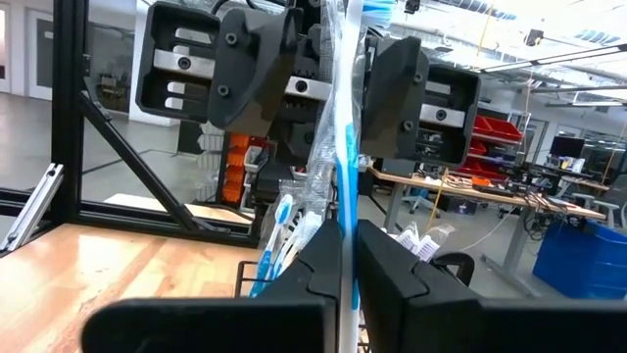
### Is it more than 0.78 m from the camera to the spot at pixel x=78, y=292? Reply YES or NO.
NO

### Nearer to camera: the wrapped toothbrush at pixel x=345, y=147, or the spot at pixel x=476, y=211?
The wrapped toothbrush at pixel x=345, y=147

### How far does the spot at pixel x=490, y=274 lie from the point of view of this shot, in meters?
About 2.858 m

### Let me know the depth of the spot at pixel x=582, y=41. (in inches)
About 168.5 in

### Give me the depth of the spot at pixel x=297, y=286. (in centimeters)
About 6.1 cm

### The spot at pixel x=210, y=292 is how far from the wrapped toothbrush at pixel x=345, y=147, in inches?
About 16.6 in

